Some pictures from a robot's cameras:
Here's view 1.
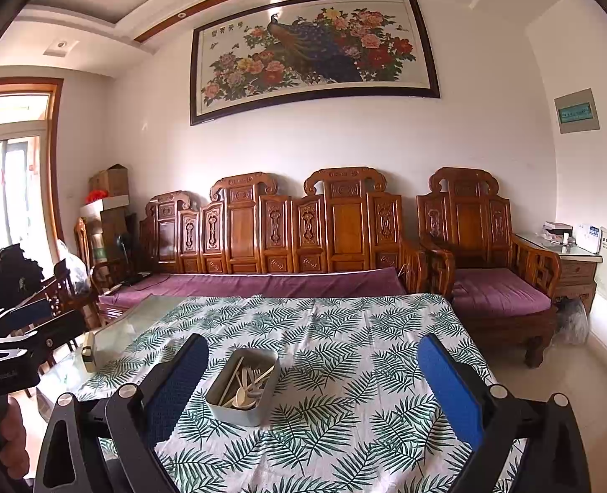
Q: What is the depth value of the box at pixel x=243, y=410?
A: Approximately 16.0 inches
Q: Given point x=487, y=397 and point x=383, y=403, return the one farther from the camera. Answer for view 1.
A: Point x=383, y=403
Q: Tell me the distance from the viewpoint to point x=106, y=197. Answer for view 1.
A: Approximately 68.1 inches
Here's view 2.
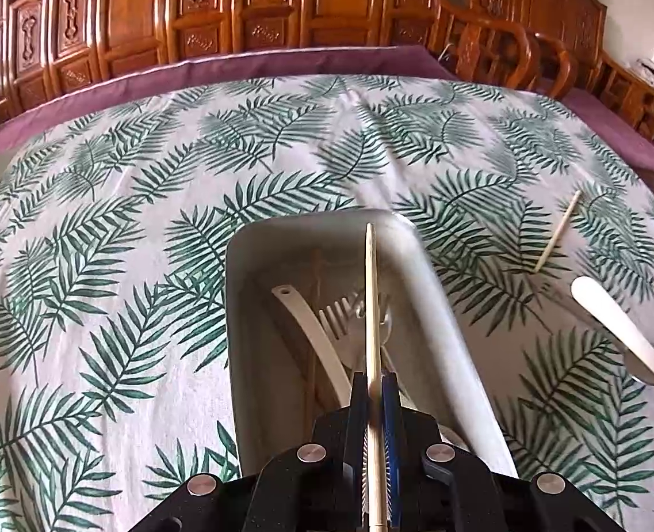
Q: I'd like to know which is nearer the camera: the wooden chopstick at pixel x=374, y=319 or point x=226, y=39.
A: The wooden chopstick at pixel x=374, y=319
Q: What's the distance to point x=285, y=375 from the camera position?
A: Approximately 8.5 inches
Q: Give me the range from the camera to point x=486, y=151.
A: Approximately 15.9 inches
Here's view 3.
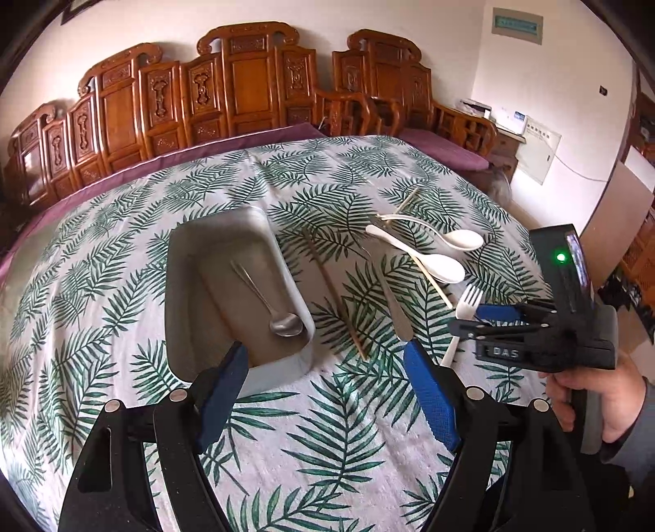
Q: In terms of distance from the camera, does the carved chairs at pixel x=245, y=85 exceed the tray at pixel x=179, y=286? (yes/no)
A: Yes
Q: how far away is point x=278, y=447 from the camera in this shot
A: Approximately 6.6 inches
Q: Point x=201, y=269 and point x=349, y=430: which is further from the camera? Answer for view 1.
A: Point x=201, y=269
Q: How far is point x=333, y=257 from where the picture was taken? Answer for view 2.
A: Approximately 10.2 inches
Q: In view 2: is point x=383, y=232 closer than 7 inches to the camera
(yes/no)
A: No
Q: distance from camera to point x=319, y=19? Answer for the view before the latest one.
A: Approximately 38.0 inches
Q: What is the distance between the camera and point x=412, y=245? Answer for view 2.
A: Approximately 8.9 inches
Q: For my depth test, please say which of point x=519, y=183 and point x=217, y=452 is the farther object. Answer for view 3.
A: Point x=519, y=183
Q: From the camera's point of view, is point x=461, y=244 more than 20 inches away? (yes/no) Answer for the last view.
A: No
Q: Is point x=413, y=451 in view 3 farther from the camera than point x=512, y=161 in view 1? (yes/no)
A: No
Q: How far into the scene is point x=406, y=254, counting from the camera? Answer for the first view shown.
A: Approximately 51.7 inches
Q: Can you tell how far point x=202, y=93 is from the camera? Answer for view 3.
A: Approximately 34.2 inches
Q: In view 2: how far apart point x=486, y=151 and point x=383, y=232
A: Approximately 10.4 inches
